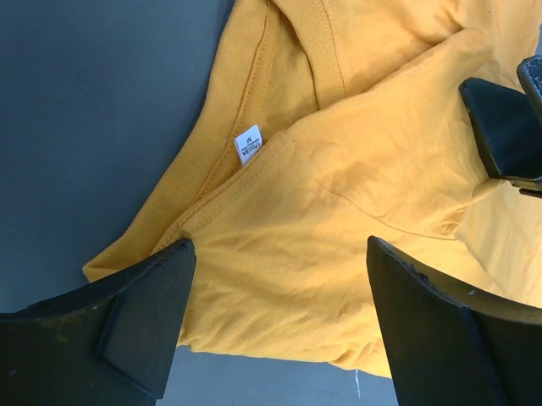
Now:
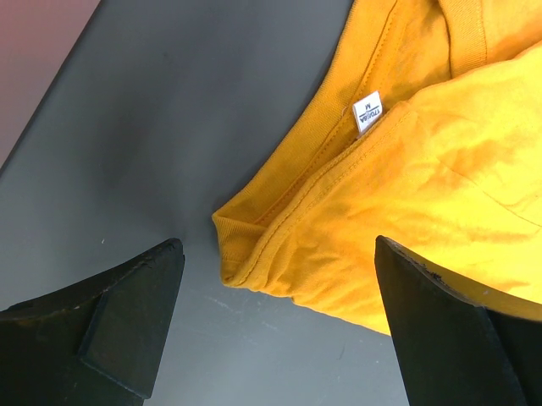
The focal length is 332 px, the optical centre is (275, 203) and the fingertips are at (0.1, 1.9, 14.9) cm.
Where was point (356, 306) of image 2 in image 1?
[258, 338]
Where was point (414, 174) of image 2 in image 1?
[296, 199]
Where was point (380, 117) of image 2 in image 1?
[260, 148]
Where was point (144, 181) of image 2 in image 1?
out of view
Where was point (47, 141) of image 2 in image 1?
out of view
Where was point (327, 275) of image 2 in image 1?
[222, 311]
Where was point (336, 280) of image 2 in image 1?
[233, 314]
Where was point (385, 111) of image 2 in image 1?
[264, 142]
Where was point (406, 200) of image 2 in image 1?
[293, 225]
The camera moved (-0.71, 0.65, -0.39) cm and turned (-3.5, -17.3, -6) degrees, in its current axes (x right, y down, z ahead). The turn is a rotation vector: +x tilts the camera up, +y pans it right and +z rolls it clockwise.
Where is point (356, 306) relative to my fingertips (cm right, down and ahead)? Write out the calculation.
In image 1: (258, 338)
Lens distortion: small
Corrected for the turn = (258, 338) rotated by (3.5, 17.3, 6) degrees = (346, 321)
Shift in y = 321 − 306 = 15 px
Pixels from centre = 321 − 203 = 118 px
Depth = (focal length × move down − pixels from centre × move ahead) ÷ shift = (332 × 0.65 − 118 × (-0.39)) ÷ 15 = (215.8 − (-46.02)) ÷ 15 = 261.82 ÷ 15 = 17.5 cm
Right of the camera = (x − centre x) × depth ÷ focal length = (356 − 275) × 17.5 ÷ 332 = 4.3 cm
Down from the camera = (y − centre y) × depth ÷ focal length = (306 − 203) × 17.5 ÷ 332 = 5.4 cm
Offset = (right, down, depth) − fingertips = (4.3, 5.4, 17.5) − (0.1, 1.9, 14.9) = (4.2, 3.5, 2.6) cm
Would the fingertips close on that exact spot? no
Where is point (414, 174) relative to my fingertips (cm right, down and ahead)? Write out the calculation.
In image 1: (296, 199)
Lens distortion: small
Corrected for the turn = (296, 199) rotated by (3.5, 17.3, 6) degrees = (403, 185)
Shift in x = 403 − 414 = -11 px
Pixels from centre = 403 − 275 = 128 px
Depth = (focal length × move right − pixels from centre × move ahead) ÷ shift = (332 × (-0.71) − 128 × (-0.39)) ÷ (-11) = (-235.72 − (-49.92)) ÷ (-11) = -185.8 ÷ (-11) = 16.9 cm
Right of the camera = (x − centre x) × depth ÷ focal length = (414 − 275) × 16.9 ÷ 332 = 7.1 cm
Down from the camera = (y − centre y) × depth ÷ focal length = (174 − 203) × 16.9 ÷ 332 = -1.5 cm
Offset = (right, down, depth) − fingertips = (7.1, -1.5, 16.9) − (0.1, 1.9, 14.9) = (7.0, -3.4, 2.0) cm
Would the fingertips close on that exact spot? no
